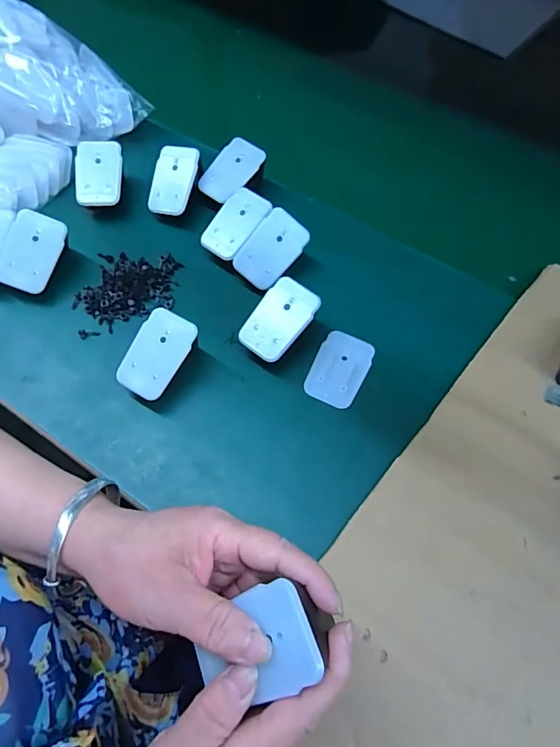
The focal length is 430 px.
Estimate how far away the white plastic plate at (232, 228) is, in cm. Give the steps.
Edge pixels: (257, 194), (211, 253)
Actual size ≈ 7.2 cm
Size in pixels = sqrt((257 - 211)^2 + (253 - 194)^2) = 75 px
Depth = focal length * actual size / size in pixels = 430 * 7.2 / 75 = 41.3 cm
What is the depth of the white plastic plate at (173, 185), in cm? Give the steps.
Edge pixels: (181, 146), (165, 215)
Actual size ≈ 7.2 cm
Size in pixels = sqrt((181 - 165)^2 + (215 - 146)^2) = 71 px
Depth = focal length * actual size / size in pixels = 430 * 7.2 / 71 = 43.6 cm
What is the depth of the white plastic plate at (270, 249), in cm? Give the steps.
Edge pixels: (296, 220), (245, 279)
Actual size ≈ 7.3 cm
Size in pixels = sqrt((296 - 245)^2 + (279 - 220)^2) = 78 px
Depth = focal length * actual size / size in pixels = 430 * 7.3 / 78 = 40.2 cm
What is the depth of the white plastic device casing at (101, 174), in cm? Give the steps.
Edge pixels: (98, 141), (98, 207)
Actual size ≈ 6.8 cm
Size in pixels = 207 - 141 = 66 px
Depth = focal length * actual size / size in pixels = 430 * 6.8 / 66 = 44.3 cm
